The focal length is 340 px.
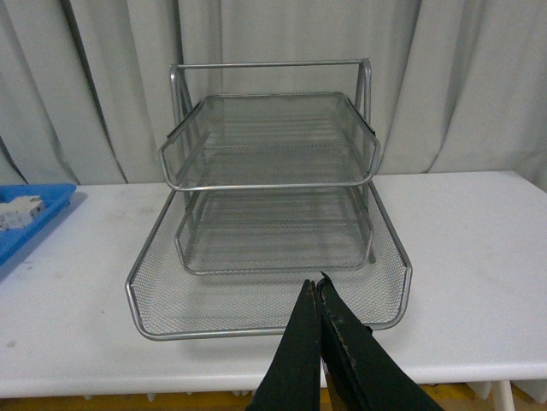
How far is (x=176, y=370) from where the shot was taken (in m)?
0.371

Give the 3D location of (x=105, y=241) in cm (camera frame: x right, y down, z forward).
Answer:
(-29.3, 5.4, 58.8)

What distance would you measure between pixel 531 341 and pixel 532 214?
31.2 centimetres

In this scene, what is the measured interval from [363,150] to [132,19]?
1.474ft

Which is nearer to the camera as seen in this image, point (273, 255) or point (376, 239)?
point (376, 239)

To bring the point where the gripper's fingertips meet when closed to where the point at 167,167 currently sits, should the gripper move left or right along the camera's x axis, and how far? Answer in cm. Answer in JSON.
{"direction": "left", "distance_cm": 13.7}

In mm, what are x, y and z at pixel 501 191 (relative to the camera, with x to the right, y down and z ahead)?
(456, -37, 677)

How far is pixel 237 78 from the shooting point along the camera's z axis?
648mm

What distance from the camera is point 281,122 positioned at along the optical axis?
69.1 cm

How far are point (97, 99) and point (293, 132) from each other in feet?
1.316

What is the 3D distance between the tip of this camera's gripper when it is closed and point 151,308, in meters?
0.273

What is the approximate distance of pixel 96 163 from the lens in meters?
0.741

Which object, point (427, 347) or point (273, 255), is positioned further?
point (273, 255)

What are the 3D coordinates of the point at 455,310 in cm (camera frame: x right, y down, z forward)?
(23.0, 12.8, 42.9)

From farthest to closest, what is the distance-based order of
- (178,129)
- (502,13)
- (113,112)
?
(113,112) → (502,13) → (178,129)

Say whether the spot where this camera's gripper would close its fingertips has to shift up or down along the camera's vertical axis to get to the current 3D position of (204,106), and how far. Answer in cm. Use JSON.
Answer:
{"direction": "up", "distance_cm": 21.6}

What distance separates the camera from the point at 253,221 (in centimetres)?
61.7

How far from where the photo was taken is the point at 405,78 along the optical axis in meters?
0.634

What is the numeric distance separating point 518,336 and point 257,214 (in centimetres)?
42.2

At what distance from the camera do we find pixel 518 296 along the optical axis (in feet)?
1.455

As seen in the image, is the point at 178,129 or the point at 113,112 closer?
the point at 178,129

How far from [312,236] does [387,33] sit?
380 millimetres

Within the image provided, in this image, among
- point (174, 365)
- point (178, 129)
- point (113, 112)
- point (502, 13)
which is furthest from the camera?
point (113, 112)

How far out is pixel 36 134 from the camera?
0.699 metres

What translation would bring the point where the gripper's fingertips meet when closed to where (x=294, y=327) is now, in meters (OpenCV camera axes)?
(-0.003, 0.004, -0.024)

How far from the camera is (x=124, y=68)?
0.630 m

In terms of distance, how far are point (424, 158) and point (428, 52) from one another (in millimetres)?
218
